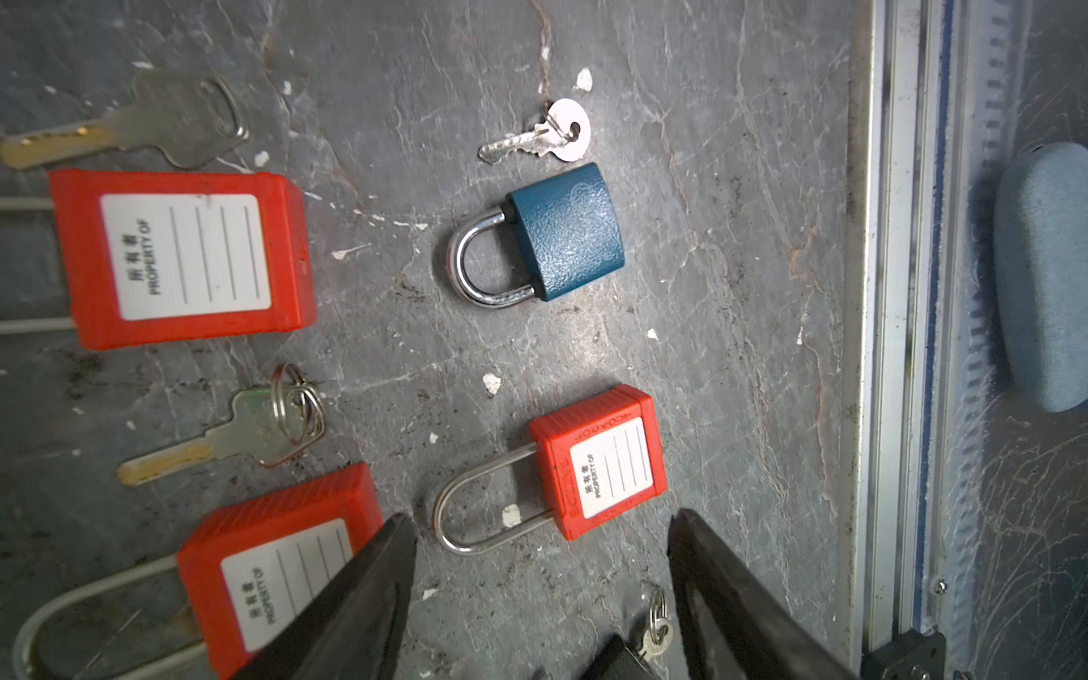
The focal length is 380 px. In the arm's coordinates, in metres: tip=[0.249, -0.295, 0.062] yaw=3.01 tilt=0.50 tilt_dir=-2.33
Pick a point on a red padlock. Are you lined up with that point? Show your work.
Red padlock: pixel (595, 445)
Going straight down, the gripper lands at: (501, 464)
Gap right in the image ≈ 0.032 m
Gap up in the image ≈ 0.006 m
Image right, in the arm's axes = (cos(yaw), sin(yaw)) = (cos(3.01), sin(3.01)) = (-0.991, 0.131)
Image up, in the arm's axes = (-sin(yaw), cos(yaw)) = (-0.131, -0.991)
Move = gap right · image right + gap up · image up = 0.032 · (-0.991, 0.131) + 0.006 · (-0.131, -0.991) = (-0.032, -0.002) m
New position = tip + move = (0.249, -0.295) + (-0.032, -0.002) = (0.217, -0.297) m
Length of the move = √((-0.032)² + (-0.002)²) = 0.032 m
Lined up (within 0.02 m)? 0.032 ≥ 0.02, so no
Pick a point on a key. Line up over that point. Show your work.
Key: pixel (175, 117)
Going straight down, the gripper lands at: (501, 464)
Gap right in the image ≈ -0.089 m
Gap up in the image ≈ 0.102 m
Image right, in the arm's axes = (cos(yaw), sin(yaw)) = (cos(3.01), sin(3.01)) = (-0.991, 0.131)
Image up, in the arm's axes = (-sin(yaw), cos(yaw)) = (-0.131, -0.991)
Move = gap right · image right + gap up · image up = -0.089 · (-0.991, 0.131) + 0.102 · (-0.131, -0.991) = (0.075, -0.113) m
New position = tip + move = (0.249, -0.295) + (0.075, -0.113) = (0.324, -0.408) m
Length of the move = √(0.075² + (-0.113)²) = 0.136 m
Lined up before moving (within 0.02 m)? 0.136 ≥ 0.02, so no
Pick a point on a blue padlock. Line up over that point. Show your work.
Blue padlock: pixel (561, 216)
Going straight down, the gripper lands at: (501, 464)
Gap right in the image ≈ 0.020 m
Gap up in the image ≈ 0.081 m
Image right, in the arm's axes = (cos(yaw), sin(yaw)) = (cos(3.01), sin(3.01)) = (-0.991, 0.131)
Image up, in the arm's axes = (-sin(yaw), cos(yaw)) = (-0.131, -0.991)
Move = gap right · image right + gap up · image up = 0.020 · (-0.991, 0.131) + 0.081 · (-0.131, -0.991) = (-0.030, -0.078) m
New position = tip + move = (0.249, -0.295) + (-0.030, -0.078) = (0.219, -0.373) m
Length of the move = √((-0.030)² + (-0.078)²) = 0.084 m
Lined up before moving (within 0.02 m)? 0.084 ≥ 0.02, so no
